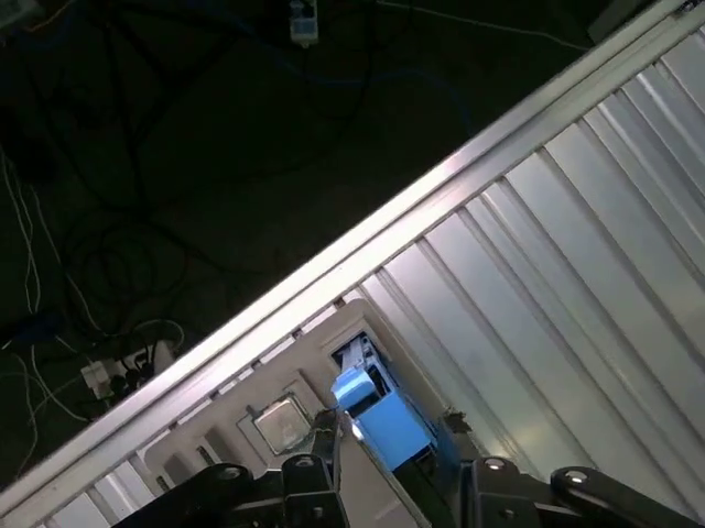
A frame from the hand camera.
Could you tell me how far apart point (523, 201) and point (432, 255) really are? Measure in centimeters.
8.3

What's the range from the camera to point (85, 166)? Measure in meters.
1.132

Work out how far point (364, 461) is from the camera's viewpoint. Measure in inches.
12.7

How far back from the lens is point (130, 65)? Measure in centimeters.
111.9

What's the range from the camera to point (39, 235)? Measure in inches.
44.9

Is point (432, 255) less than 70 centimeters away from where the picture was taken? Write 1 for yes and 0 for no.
1

